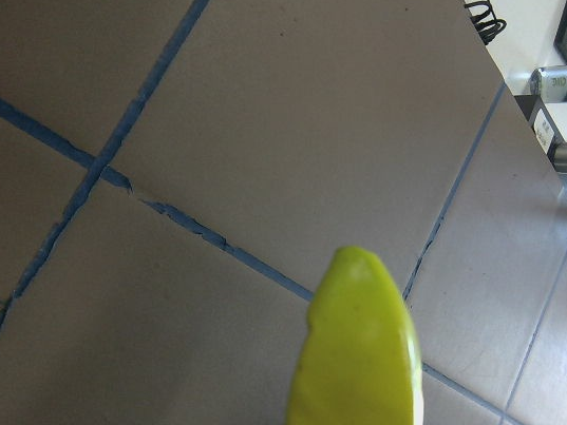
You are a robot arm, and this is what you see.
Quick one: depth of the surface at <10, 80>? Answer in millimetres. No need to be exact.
approximately 319 millimeters
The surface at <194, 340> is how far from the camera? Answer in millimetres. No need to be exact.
approximately 428 millimeters
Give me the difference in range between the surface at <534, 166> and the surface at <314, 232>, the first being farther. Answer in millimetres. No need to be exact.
approximately 275 millimeters
